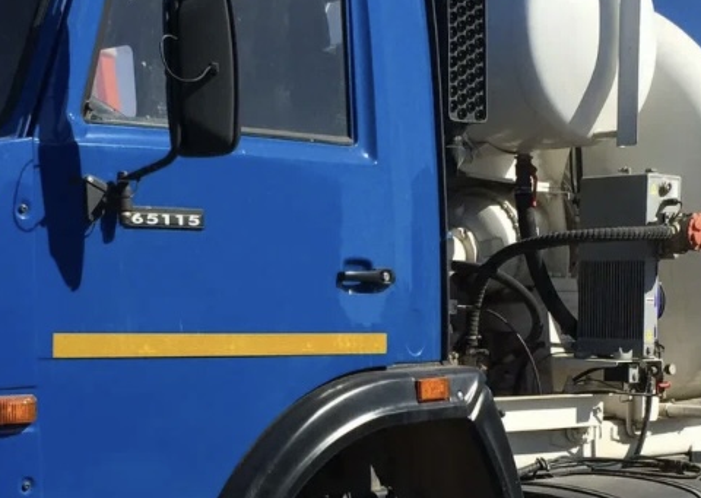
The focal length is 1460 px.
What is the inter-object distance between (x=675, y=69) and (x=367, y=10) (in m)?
1.71

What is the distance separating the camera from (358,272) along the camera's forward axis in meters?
3.90

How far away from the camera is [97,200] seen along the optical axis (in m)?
3.35

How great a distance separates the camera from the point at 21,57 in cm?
343

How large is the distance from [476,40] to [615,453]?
5.33ft

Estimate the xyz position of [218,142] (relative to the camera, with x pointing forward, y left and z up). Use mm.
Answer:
(3336, 297, 238)

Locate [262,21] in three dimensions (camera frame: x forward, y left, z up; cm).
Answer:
(383, 23, 58)

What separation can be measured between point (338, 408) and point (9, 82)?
1124 mm

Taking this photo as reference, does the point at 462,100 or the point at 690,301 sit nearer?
the point at 462,100

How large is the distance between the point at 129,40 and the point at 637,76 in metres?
2.12

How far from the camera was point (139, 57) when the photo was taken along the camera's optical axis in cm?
354

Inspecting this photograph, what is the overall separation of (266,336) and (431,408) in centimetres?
55

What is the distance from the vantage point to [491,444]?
4111 mm

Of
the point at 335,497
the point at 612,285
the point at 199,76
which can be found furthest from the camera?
the point at 612,285

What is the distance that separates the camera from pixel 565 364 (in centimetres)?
527

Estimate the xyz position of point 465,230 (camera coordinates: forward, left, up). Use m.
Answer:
(5.15, -0.40, 0.07)

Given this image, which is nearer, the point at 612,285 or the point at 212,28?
the point at 212,28

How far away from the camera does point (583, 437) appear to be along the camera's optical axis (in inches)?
202

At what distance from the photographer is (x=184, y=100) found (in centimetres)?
332

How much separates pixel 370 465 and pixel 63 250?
4.07 feet

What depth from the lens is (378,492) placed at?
13.6 ft

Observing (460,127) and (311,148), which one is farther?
(460,127)

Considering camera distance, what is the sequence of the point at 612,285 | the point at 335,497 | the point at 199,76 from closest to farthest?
1. the point at 199,76
2. the point at 335,497
3. the point at 612,285
